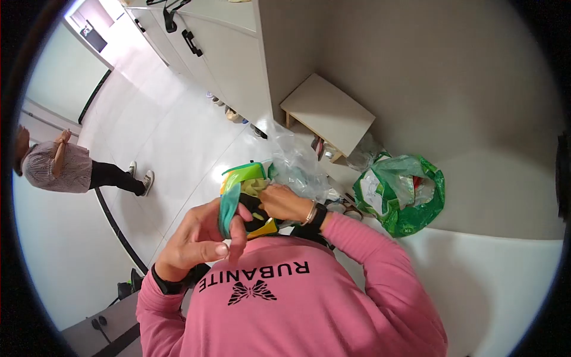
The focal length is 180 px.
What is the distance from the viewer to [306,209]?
0.354m

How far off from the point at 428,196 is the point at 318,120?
555 mm

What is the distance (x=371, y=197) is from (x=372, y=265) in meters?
0.530

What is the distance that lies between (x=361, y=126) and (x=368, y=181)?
0.840 feet

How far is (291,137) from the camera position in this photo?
849 millimetres

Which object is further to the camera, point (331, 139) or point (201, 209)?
point (331, 139)

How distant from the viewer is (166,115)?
1.403 metres

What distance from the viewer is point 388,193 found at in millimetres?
515

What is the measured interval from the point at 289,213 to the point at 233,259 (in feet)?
0.570

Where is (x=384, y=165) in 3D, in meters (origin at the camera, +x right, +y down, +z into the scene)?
(0.306, -0.042, 0.558)

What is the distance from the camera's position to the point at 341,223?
0.341 metres

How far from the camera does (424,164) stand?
47.6cm

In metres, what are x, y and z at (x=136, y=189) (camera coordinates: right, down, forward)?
(-1.418, 0.098, 1.203)

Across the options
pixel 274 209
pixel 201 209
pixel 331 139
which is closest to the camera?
pixel 201 209

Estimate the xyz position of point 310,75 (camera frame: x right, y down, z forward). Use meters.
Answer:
(0.078, -0.440, 0.695)

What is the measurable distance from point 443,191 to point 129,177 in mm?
2206

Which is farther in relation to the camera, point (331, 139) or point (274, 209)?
point (331, 139)

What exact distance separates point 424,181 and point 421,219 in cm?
25.4

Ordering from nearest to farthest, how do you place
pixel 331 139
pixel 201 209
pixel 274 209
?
pixel 201 209, pixel 274 209, pixel 331 139

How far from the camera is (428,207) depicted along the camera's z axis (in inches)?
21.36

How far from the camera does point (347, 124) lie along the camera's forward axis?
0.672 meters

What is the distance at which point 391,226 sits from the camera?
556 mm
